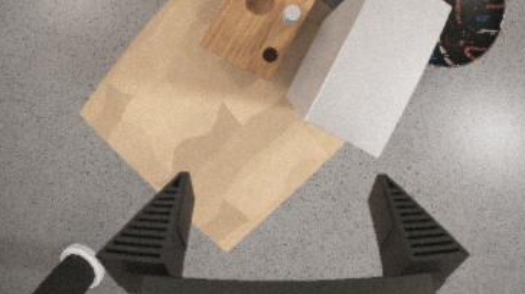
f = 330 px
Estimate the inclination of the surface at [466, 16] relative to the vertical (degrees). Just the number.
47
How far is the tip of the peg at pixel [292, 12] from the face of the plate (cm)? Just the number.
4.1
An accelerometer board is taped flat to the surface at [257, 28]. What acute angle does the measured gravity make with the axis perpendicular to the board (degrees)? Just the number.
0
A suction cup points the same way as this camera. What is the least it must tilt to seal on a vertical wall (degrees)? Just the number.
77
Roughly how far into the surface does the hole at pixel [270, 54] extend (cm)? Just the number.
3.1
